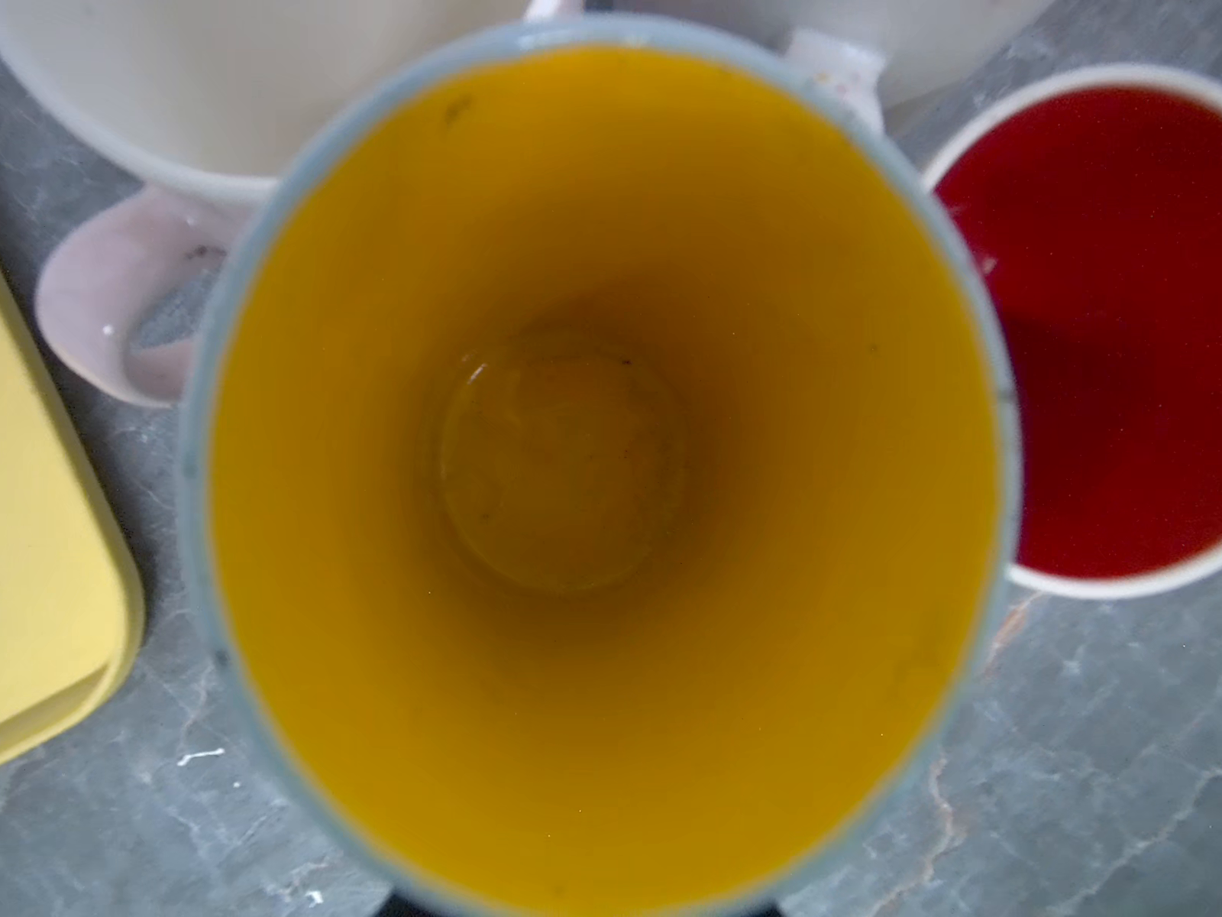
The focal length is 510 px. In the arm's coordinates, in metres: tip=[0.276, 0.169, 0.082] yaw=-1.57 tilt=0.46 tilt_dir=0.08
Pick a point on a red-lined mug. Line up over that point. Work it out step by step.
Red-lined mug: pixel (1145, 334)
Where the gripper would land: (581, 618)
Offset right in the picture ≈ 0.120 m
Offset up in the picture ≈ 0.074 m
Picture right, in the arm's axes = (cos(yaw), sin(yaw)) = (cos(-1.57), sin(-1.57)) = (0.001, -1.000)
Picture up, in the arm's axes = (-sin(yaw), cos(yaw)) = (1.000, 0.001)
Move = offset right · picture right + offset up · picture up = 0.120 · (0.001, -1.000) + 0.074 · (1.000, 0.001) = (0.074, -0.120) m
Goal = tip + move = (0.276, 0.169) + (0.074, -0.120) = (0.350, 0.049) m
Distance to move = √(0.074² + (-0.120)²) = 0.141 m
Lined up to begin with (within 0.02 m)? 0.141 ≥ 0.02, so no
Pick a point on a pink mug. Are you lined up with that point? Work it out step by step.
Pink mug: pixel (121, 319)
Where the gripper would land: (581, 618)
Offset right in the picture ≈ -0.077 m
Offset up in the picture ≈ 0.072 m
Picture right, in the arm's axes = (cos(yaw), sin(yaw)) = (cos(-1.57), sin(-1.57)) = (0.001, -1.000)
Picture up, in the arm's axes = (-sin(yaw), cos(yaw)) = (1.000, 0.001)
Move = offset right · picture right + offset up · picture up = -0.077 · (0.001, -1.000) + 0.072 · (1.000, 0.001) = (0.072, 0.077) m
Goal = tip + move = (0.276, 0.169) + (0.072, 0.077) = (0.348, 0.246) m
Distance to move = √(0.072² + 0.077²) = 0.105 m
Lined up (within 0.02 m)? 0.105 ≥ 0.02, so no
